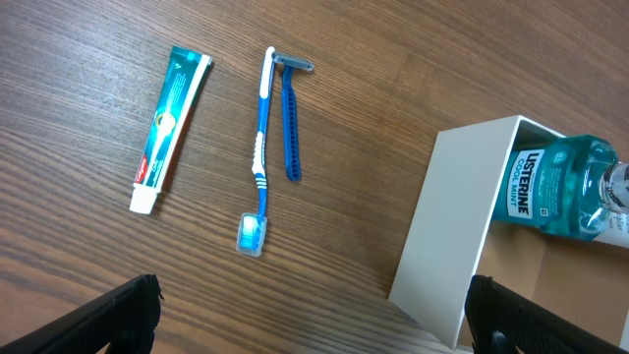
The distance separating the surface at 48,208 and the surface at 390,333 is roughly 33.1 cm.
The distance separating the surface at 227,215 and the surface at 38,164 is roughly 15.4 cm.
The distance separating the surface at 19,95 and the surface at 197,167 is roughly 14.5 cm.
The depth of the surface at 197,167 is 28.3 cm.
